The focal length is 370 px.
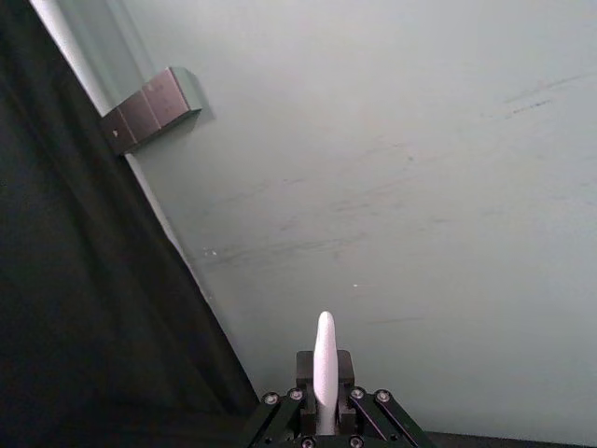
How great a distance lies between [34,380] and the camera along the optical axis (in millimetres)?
762

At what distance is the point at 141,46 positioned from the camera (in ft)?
2.435

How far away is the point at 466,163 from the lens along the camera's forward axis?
1.870ft

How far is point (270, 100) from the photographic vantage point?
67.0cm

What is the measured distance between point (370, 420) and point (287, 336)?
2.615ft

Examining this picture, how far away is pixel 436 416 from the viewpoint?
784mm

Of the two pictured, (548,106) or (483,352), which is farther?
(483,352)

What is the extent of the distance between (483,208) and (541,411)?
1.345 feet

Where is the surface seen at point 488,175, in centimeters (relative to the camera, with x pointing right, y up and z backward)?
(29.3, 7.5, -56.2)

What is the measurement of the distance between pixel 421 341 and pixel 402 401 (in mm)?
180

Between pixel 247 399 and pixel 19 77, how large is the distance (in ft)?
3.066

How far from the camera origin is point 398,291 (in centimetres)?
70.8

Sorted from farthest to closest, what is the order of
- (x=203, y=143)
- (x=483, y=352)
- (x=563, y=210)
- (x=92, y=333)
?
1. (x=92, y=333)
2. (x=203, y=143)
3. (x=483, y=352)
4. (x=563, y=210)

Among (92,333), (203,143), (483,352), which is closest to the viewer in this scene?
(483,352)

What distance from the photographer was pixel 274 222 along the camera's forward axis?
77.5 cm

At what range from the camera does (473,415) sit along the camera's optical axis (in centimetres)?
74.2

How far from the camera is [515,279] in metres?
0.603

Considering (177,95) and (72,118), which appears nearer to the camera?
(177,95)

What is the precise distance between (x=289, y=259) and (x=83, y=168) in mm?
512

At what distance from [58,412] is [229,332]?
40.4 cm

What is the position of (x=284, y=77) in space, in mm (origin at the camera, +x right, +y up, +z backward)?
(-24, 259, -642)

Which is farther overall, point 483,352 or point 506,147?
point 483,352

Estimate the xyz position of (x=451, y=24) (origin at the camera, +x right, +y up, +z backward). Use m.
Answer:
(0.215, 0.280, -0.509)
